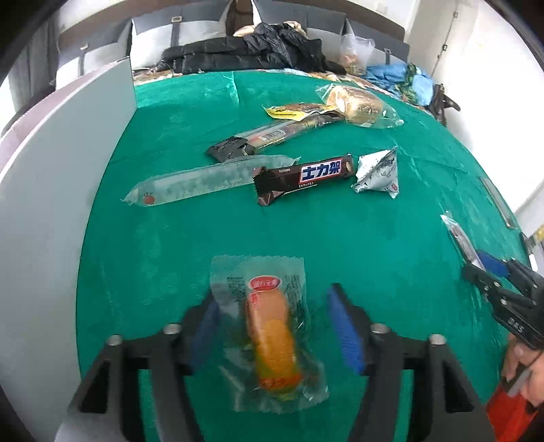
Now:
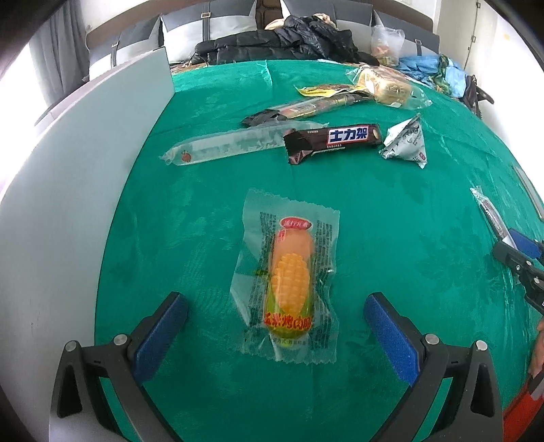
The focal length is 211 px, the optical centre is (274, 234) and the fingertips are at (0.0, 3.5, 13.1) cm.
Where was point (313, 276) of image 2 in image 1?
[293, 333]
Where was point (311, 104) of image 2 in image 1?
[281, 131]
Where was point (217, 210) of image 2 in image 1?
[189, 262]
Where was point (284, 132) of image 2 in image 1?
[254, 171]
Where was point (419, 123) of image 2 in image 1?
[394, 155]
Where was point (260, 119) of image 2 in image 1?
[227, 149]
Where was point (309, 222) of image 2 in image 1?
[278, 278]
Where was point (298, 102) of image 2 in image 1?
[267, 128]
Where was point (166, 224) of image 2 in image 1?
[138, 277]
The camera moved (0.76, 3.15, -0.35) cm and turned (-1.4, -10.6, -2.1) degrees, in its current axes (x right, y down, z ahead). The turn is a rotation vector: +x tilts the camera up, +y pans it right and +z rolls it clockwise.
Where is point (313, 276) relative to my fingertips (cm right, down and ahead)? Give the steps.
Match in image 1: (293, 333)
Lens distortion: too large to triangulate
Depth by eye ~ 11.2 cm
Right of the camera = (x - centre x) * depth / focal length = (313 - 274) * 11.2 / 211 = 2.1 cm
Down from the camera = (y - centre y) * depth / focal length = (276 - 234) * 11.2 / 211 = 2.2 cm
Offset = (right, down, depth) - fingertips = (2.1, 2.2, 11.2) - (0.0, 3.5, 13.1) = (2.1, -1.3, -1.9) cm
Would the fingertips close on that exact spot? maybe
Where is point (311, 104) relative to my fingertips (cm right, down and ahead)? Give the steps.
Match in image 1: (281, 131)
Lens distortion: too large to triangulate
Depth by eye ~ 20.9 cm
Right of the camera ~ 4.3 cm
Down from the camera ~ -15.1 cm
Offset = (right, down, depth) - fingertips = (4.3, -15.1, 20.9) - (0.0, 3.5, 13.1) = (4.3, -18.6, 7.8) cm
Would the fingertips close on that exact spot? no
